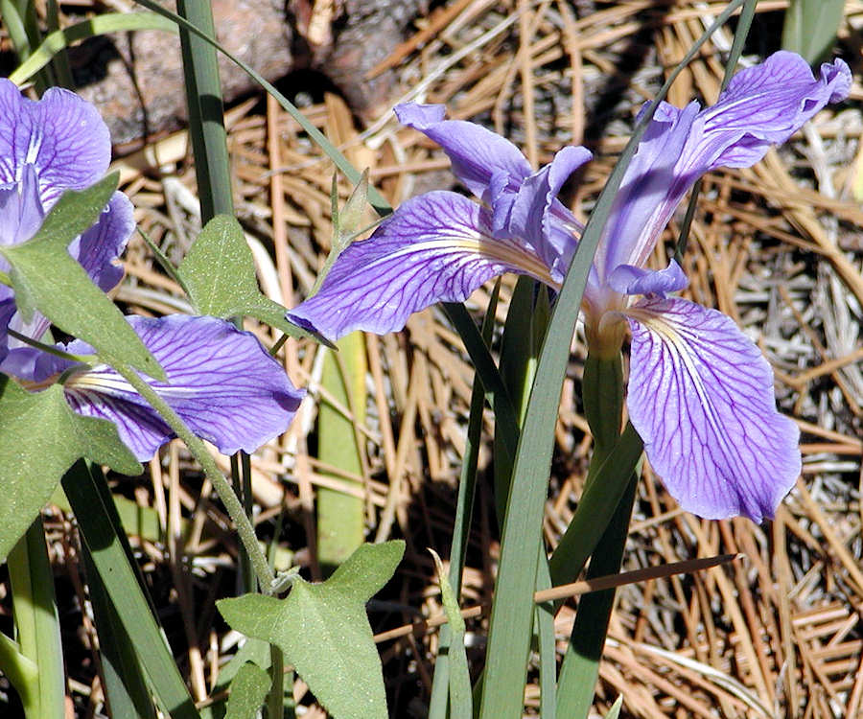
Operator: Guess how far the veined purple petal at x=414, y=267 is from the lens.
Options: 47 cm | 29 cm
Robot: 29 cm
